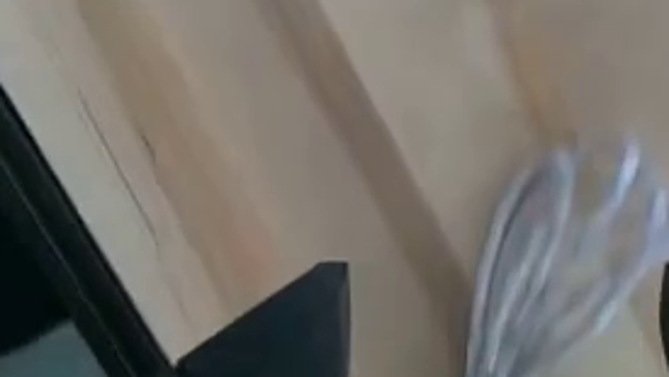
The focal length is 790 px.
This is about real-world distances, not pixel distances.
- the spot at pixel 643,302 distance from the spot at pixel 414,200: 7 cm.
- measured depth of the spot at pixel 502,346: 22 cm.
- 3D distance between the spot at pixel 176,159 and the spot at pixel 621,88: 13 cm.
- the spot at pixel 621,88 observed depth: 19 cm.
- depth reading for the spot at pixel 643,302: 20 cm.
